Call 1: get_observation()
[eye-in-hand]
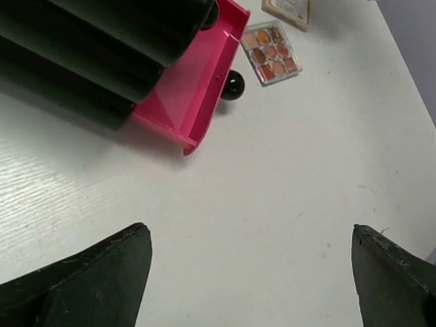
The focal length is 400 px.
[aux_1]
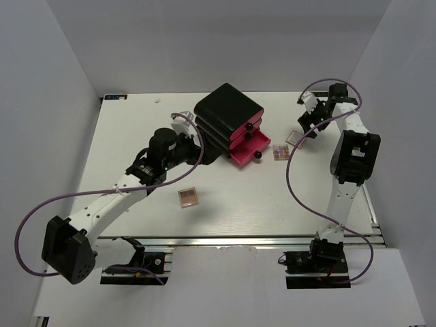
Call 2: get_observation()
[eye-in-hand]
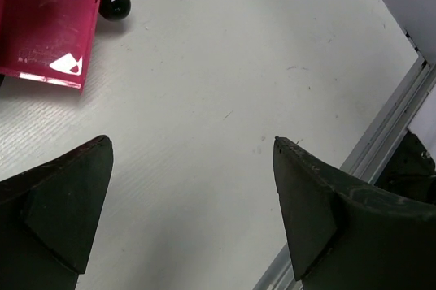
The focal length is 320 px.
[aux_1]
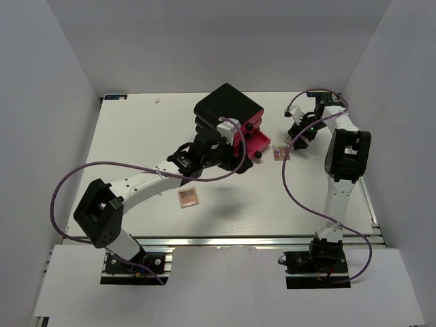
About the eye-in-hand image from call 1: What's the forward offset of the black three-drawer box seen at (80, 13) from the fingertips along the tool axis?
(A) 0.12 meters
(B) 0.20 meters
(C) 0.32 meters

(A)

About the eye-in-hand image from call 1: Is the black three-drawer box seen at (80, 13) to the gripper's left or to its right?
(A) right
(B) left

(B)

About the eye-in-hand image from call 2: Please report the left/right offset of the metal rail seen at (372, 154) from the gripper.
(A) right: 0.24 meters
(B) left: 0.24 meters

(A)

